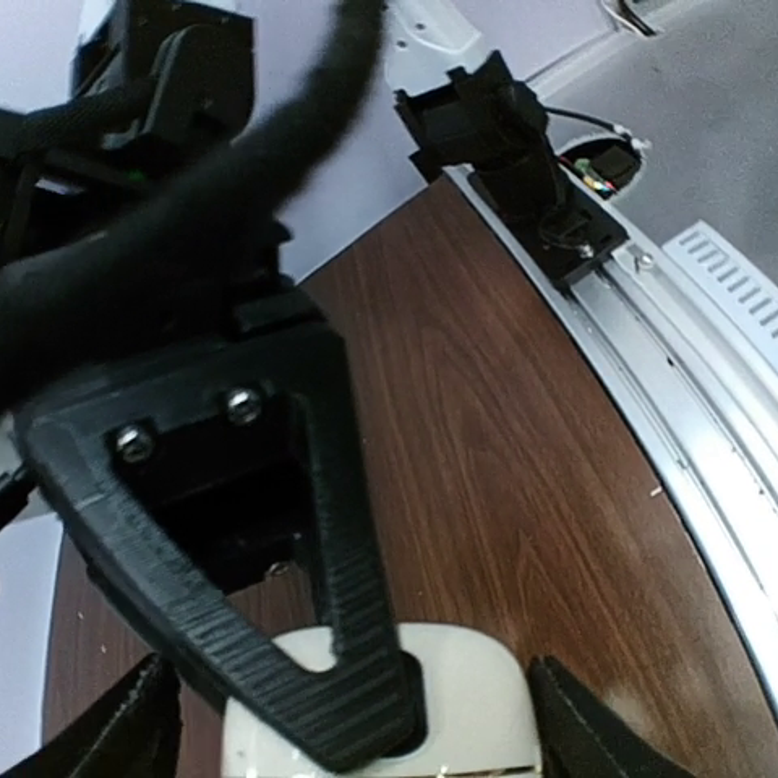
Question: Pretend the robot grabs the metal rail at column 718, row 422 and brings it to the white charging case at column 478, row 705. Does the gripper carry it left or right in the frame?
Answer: left

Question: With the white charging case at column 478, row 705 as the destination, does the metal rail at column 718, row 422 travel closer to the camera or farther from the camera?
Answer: closer

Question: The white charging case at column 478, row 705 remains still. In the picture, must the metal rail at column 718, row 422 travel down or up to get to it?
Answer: down

